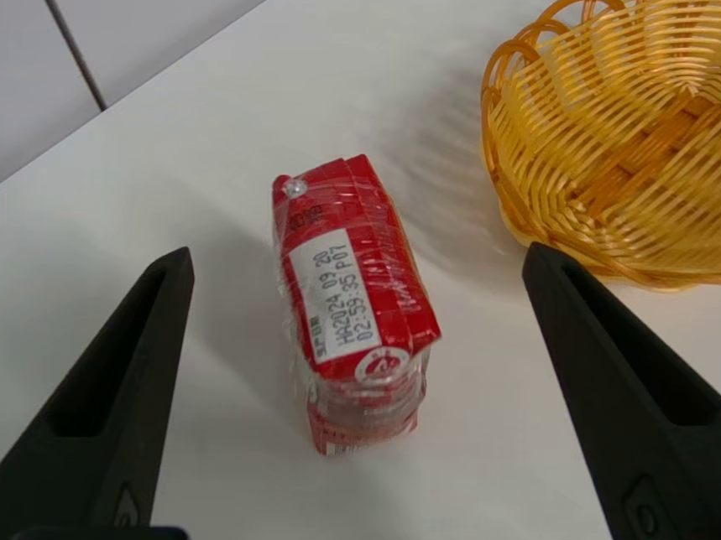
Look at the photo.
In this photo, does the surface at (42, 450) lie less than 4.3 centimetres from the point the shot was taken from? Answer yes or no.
no
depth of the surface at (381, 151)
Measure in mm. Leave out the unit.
254
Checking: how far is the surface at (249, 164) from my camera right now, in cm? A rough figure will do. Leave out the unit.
25
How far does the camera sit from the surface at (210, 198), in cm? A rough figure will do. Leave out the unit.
24
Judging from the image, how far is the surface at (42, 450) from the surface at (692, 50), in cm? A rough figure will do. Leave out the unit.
28
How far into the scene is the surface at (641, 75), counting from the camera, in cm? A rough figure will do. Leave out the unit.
24
